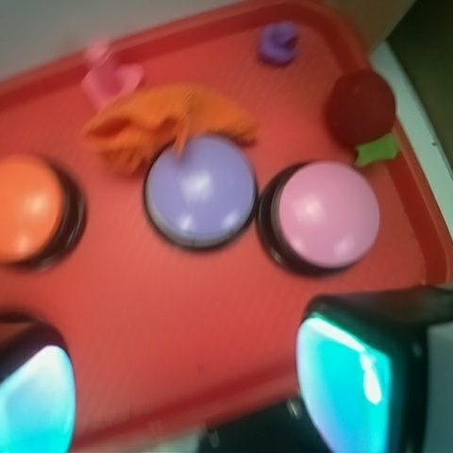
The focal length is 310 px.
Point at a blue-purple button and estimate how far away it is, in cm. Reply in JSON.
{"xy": [200, 191], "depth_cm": 21.2}
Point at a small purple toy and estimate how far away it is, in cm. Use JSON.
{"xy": [280, 37], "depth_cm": 24.3}
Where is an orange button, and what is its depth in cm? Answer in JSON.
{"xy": [16, 200], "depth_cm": 21.6}
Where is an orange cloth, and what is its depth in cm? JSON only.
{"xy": [150, 118], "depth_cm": 18.6}
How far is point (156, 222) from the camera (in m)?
0.218
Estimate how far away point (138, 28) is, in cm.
25.2
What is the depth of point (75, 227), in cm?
23.8
